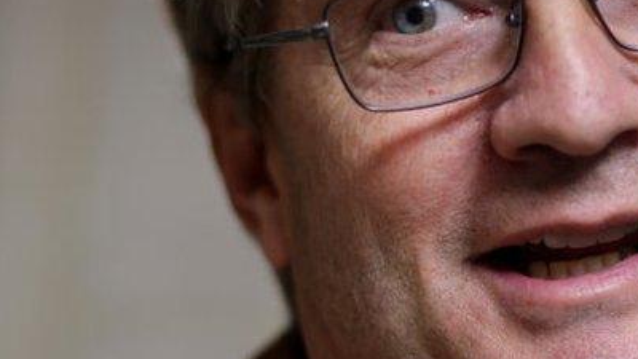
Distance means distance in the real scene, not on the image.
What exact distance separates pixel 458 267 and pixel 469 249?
19mm

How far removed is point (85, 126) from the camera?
310 cm

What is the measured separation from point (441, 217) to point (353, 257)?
0.10 meters

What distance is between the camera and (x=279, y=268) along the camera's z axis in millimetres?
1422

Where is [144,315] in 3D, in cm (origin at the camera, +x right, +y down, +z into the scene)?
(-43, 34, 317)

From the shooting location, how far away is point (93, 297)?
3.12m

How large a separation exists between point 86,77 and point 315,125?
6.37ft

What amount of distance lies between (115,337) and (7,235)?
1.42 ft

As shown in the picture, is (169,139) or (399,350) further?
(169,139)

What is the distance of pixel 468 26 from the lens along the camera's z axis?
117 centimetres

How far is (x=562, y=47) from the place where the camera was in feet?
3.59

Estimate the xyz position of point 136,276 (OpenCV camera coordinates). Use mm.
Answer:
(-447, 240, 3163)

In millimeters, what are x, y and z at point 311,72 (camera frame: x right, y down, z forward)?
(-6, -104, 1235)

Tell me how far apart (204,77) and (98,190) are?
1.72m

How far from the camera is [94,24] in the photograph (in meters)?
3.07

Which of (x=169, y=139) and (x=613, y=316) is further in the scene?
(x=169, y=139)

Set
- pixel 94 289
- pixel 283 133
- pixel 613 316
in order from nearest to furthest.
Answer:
pixel 613 316
pixel 283 133
pixel 94 289

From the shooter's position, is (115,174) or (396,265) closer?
(396,265)

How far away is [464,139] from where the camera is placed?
1.13 metres

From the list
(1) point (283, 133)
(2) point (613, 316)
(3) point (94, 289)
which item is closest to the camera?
(2) point (613, 316)

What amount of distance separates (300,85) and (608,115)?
33 centimetres

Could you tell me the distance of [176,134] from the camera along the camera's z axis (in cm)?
319

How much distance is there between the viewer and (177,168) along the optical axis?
3.20 metres
